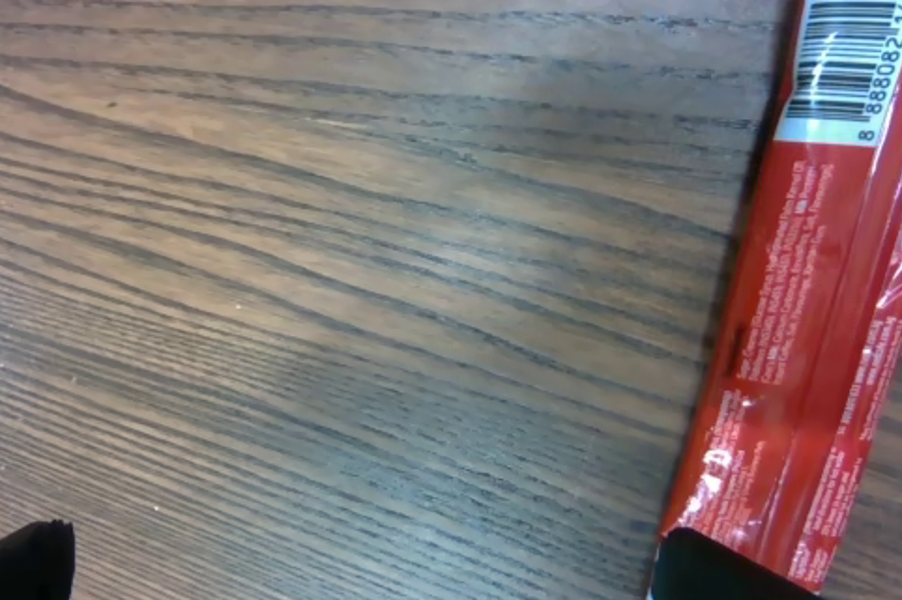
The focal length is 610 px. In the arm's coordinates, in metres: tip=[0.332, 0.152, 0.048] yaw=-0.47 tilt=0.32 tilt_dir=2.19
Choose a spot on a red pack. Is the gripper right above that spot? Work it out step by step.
Red pack: pixel (865, 165)
Spot straight below the gripper: (433, 418)
Offset right in the image ≈ 0.074 m
Offset up in the image ≈ 0.059 m
Image right, in the arm's axes = (cos(yaw), sin(yaw)) = (cos(-0.47), sin(-0.47)) = (0.892, -0.453)
Image up, in the arm's axes = (-sin(yaw), cos(yaw)) = (0.453, 0.892)
Move = offset right · image right + offset up · image up = 0.074 · (0.892, -0.453) + 0.059 · (0.453, 0.892) = (0.093, 0.019) m
Goal = tip + move = (0.332, 0.152) + (0.093, 0.019) = (0.425, 0.171) m
Length of the move = √(0.093² + 0.019²) = 0.095 m
Lined up (within 0.02 m)? 0.095 ≥ 0.02, so no
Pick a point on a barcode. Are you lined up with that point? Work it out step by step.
Barcode: pixel (856, 34)
Spot straight below the gripper: (433, 418)
Offset right in the image ≈ 0.069 m
Offset up in the image ≈ 0.080 m
Image right, in the arm's axes = (cos(yaw), sin(yaw)) = (cos(-0.47), sin(-0.47)) = (0.892, -0.453)
Image up, in the arm's axes = (-sin(yaw), cos(yaw)) = (0.453, 0.892)
Move = offset right · image right + offset up · image up = 0.069 · (0.892, -0.453) + 0.080 · (0.453, 0.892) = (0.098, 0.040) m
Goal = tip + move = (0.332, 0.152) + (0.098, 0.040) = (0.430, 0.192) m
Length of the move = √(0.098² + 0.040²) = 0.106 m
Lined up (within 0.02 m)? 0.106 ≥ 0.02, so no
